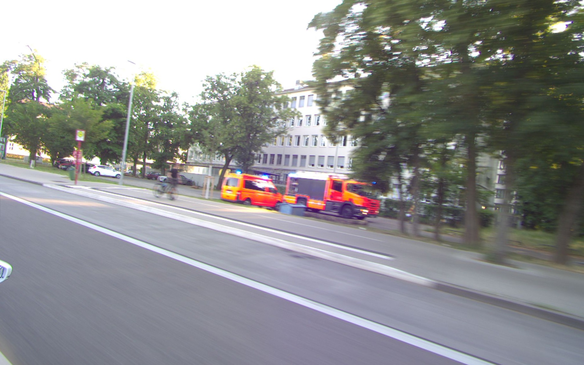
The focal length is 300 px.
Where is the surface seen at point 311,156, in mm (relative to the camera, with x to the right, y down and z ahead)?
(2963, -5297, 48197)

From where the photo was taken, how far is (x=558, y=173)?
1694cm

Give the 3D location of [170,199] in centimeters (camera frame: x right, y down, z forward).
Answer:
(-608, 43, 1482)

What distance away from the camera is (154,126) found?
58.1 m

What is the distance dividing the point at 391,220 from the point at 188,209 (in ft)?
66.9

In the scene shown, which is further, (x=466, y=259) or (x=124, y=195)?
(x=124, y=195)

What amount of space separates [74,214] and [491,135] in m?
11.7

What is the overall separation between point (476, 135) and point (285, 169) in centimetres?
4315

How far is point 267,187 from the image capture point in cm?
2083

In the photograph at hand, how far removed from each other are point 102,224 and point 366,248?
710 centimetres

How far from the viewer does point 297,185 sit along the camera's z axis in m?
25.6

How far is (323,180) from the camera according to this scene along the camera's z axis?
23.7 metres

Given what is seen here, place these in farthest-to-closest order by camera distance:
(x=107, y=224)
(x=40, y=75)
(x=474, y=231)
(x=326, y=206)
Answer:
(x=40, y=75) > (x=326, y=206) > (x=474, y=231) > (x=107, y=224)

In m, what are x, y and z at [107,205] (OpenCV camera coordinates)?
(-7.38, 0.56, 11.94)

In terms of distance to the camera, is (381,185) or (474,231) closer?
(474,231)

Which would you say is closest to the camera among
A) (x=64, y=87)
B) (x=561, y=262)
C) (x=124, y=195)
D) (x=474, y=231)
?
(x=561, y=262)

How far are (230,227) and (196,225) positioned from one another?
1329 millimetres

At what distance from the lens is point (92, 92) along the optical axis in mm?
39720

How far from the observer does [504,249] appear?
8518mm

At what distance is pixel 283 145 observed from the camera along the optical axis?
52628 mm

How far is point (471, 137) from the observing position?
7957 mm

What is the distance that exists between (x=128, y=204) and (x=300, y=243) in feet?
26.9

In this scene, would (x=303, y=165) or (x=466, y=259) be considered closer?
(x=466, y=259)
